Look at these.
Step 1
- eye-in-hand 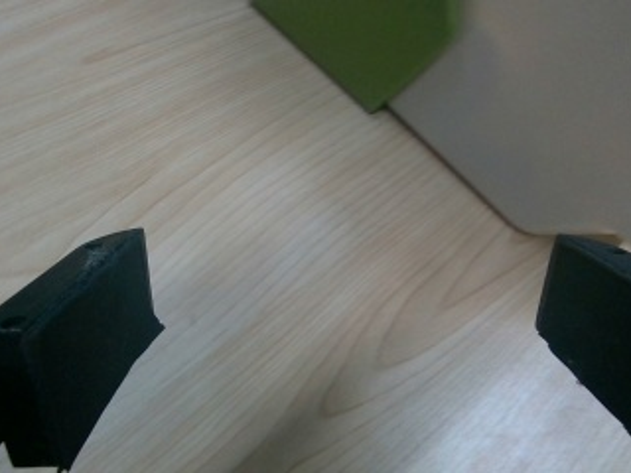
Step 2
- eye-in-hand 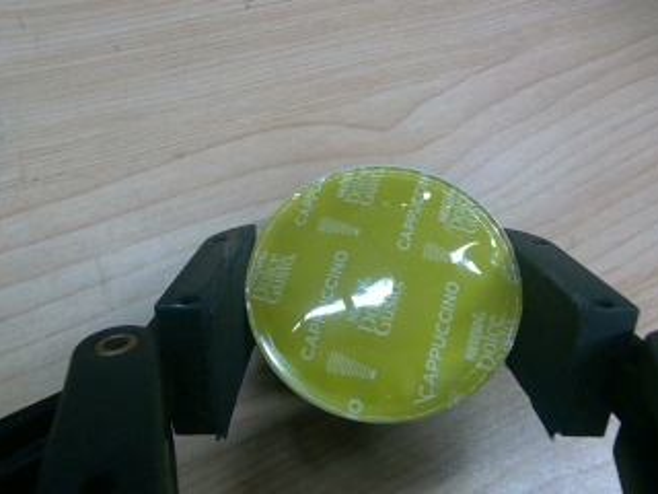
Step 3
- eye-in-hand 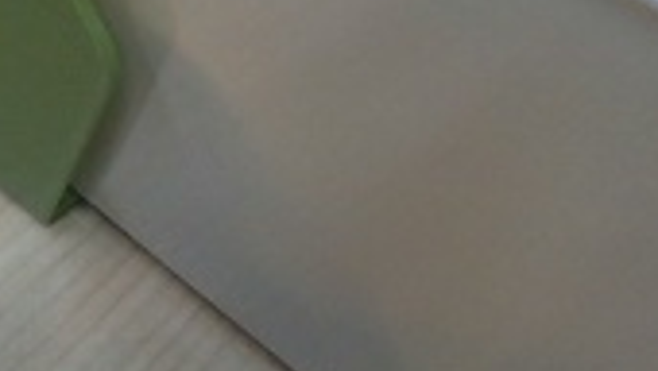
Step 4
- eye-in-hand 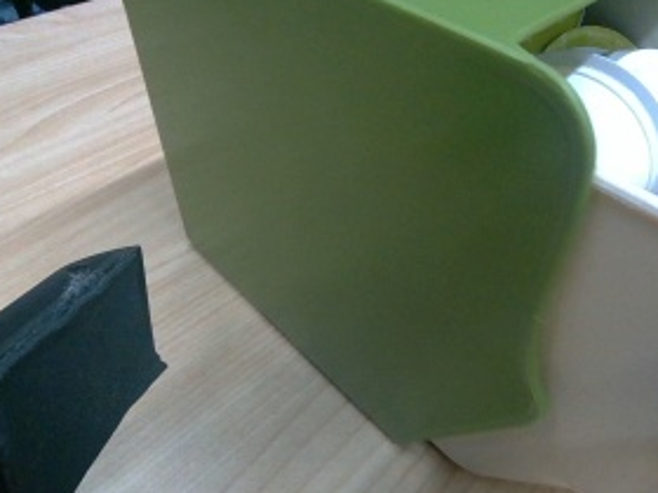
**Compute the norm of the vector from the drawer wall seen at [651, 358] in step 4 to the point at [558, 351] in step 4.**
1.6 centimeters

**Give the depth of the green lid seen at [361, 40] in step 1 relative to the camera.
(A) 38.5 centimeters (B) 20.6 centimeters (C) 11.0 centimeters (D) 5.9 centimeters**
(B) 20.6 centimeters

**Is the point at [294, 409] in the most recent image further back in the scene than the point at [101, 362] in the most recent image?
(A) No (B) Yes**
(B) Yes

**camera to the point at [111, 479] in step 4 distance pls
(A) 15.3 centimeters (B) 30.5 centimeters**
(A) 15.3 centimeters

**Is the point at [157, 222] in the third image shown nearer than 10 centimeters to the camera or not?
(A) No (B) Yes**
(A) No

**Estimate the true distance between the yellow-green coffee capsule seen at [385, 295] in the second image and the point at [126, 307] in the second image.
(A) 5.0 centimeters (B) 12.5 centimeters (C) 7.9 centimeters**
(C) 7.9 centimeters

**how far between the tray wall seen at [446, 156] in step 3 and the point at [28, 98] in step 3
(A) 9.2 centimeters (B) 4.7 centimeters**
(A) 9.2 centimeters

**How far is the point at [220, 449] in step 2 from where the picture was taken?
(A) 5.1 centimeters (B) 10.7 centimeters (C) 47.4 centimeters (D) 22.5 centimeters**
(B) 10.7 centimeters

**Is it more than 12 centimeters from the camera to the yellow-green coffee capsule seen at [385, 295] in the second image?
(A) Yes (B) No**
(B) No

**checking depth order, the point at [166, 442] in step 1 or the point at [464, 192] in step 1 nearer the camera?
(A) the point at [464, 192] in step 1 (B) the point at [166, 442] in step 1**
(B) the point at [166, 442] in step 1

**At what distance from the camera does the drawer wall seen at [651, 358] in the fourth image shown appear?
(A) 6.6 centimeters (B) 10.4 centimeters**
(A) 6.6 centimeters

